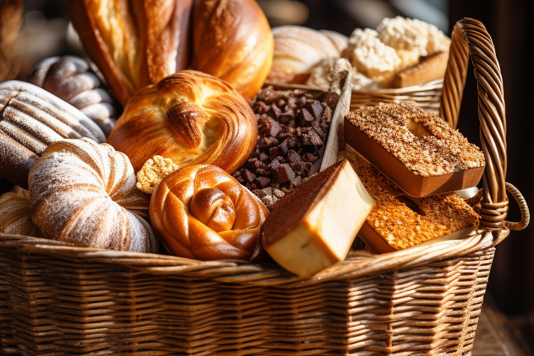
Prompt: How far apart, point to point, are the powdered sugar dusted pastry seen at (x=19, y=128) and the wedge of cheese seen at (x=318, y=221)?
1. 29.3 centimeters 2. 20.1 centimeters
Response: 1

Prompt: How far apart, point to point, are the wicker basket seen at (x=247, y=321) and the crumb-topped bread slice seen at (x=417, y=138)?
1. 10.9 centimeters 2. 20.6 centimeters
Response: 2

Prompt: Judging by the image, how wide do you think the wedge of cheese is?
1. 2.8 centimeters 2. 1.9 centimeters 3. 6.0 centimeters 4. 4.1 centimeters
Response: 3

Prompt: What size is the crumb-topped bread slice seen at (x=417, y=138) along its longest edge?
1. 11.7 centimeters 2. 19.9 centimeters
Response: 1

